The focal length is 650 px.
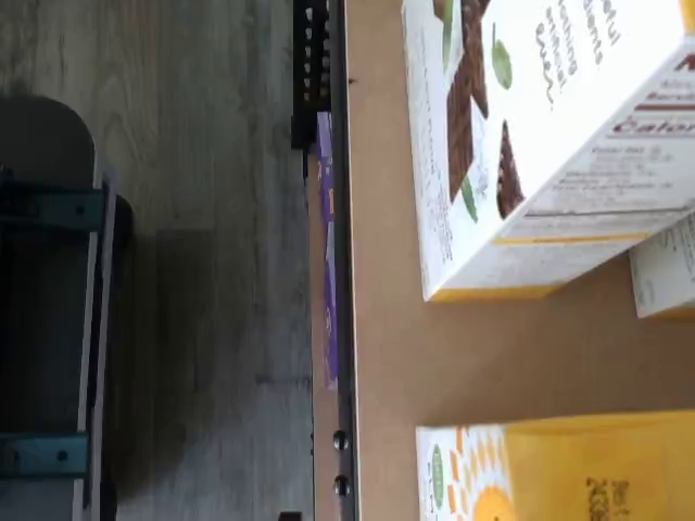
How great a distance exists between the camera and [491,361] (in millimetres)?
280

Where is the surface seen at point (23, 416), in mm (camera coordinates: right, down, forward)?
(-321, 138, 634)

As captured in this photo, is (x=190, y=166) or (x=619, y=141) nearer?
(x=619, y=141)

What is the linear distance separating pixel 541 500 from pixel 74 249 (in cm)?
64.0

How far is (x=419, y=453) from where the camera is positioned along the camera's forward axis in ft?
0.850

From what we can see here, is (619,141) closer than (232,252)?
Yes

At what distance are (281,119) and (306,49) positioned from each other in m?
0.304

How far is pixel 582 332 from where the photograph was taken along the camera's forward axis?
11.30 inches

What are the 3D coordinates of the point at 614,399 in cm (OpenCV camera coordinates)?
(11.0, 5.4, 28.1)

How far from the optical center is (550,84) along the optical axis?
136 mm

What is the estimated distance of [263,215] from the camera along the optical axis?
1.059m

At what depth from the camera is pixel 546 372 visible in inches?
11.07

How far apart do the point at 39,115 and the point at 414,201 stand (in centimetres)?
56.2

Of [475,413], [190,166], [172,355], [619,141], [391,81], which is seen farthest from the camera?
[190,166]

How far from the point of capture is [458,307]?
28.4cm

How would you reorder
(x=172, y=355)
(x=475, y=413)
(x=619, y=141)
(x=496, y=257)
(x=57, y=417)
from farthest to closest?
(x=172, y=355), (x=57, y=417), (x=475, y=413), (x=496, y=257), (x=619, y=141)

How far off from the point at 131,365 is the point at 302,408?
0.262m

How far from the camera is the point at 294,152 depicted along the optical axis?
1.092 metres

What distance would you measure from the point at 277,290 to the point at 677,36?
95.3 cm

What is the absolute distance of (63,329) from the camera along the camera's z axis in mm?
659

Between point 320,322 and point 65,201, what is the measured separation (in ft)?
1.321

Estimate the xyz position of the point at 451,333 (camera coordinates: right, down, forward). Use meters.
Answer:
(0.041, 0.026, 0.281)

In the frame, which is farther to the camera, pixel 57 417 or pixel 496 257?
pixel 57 417
